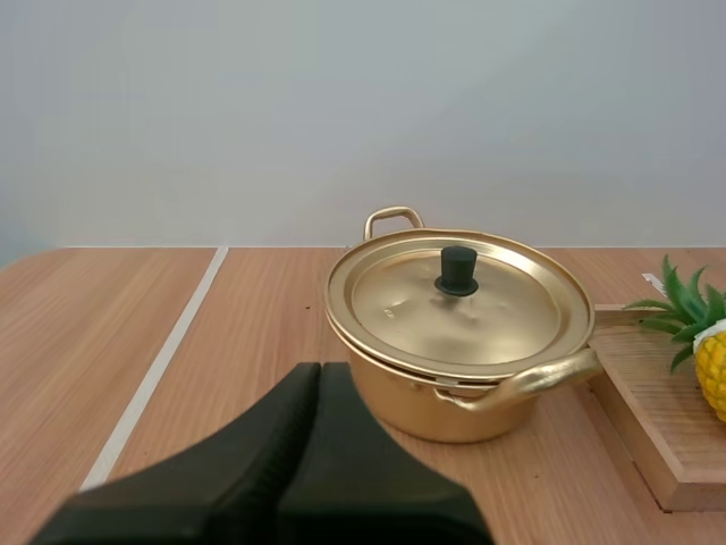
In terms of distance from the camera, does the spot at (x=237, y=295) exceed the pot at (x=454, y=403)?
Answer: Yes.
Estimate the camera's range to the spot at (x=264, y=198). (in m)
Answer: Approximately 0.472 m.
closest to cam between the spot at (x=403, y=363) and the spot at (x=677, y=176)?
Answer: The spot at (x=403, y=363), I think.
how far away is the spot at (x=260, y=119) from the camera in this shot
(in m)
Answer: Roughly 0.432 m from the viewpoint.
